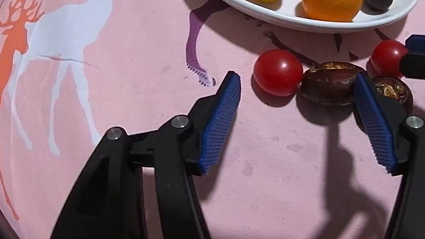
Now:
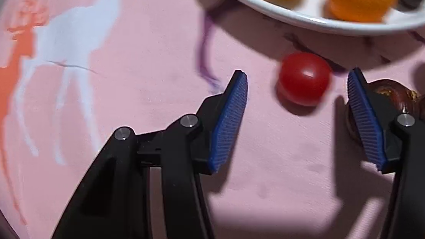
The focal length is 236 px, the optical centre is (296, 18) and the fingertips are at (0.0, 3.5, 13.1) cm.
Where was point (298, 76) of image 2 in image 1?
[275, 69]
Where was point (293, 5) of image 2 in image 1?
[272, 6]
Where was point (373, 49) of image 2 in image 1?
[342, 45]
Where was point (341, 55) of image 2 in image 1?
[314, 50]
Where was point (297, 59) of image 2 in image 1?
[273, 55]
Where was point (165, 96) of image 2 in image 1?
[156, 87]
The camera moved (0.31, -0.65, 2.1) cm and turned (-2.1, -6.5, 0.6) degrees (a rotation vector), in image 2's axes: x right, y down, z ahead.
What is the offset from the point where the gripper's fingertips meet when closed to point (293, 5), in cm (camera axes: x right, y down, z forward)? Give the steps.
Same point in image 1: (272, 6)
Lens distortion: small
With the camera's turn undone = (272, 6) rotated by (2.1, 6.5, -0.6) degrees = (299, -3)
Disparity in y = -3 - 5 = -8 px, too small to triangulate
Depth ≈ 16.8 cm
Right of the camera = (x - centre x) * depth / focal length = (293 - 296) * 16.8 / 236 = -0.2 cm
Down from the camera = (y - centre y) * depth / focal length = (5 - 18) * 16.8 / 236 = -0.9 cm
Offset = (right, down, depth) - fingertips = (-0.2, -0.9, 16.8) - (0.0, 3.5, 13.1) = (-0.2, -4.4, 3.7) cm
Between the fingers? no
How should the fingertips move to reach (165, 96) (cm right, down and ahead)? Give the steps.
Same point in image 1: (156, 87)
Lens distortion: too large to triangulate
Depth ≈ 11.9 cm
Right of the camera ≈ -7.8 cm
Down from the camera ≈ 4.7 cm
Offset = (right, down, depth) - fingertips = (-7.8, 4.7, 11.9) - (0.0, 3.5, 13.1) = (-7.8, 1.2, -1.2) cm
Between the fingers? no
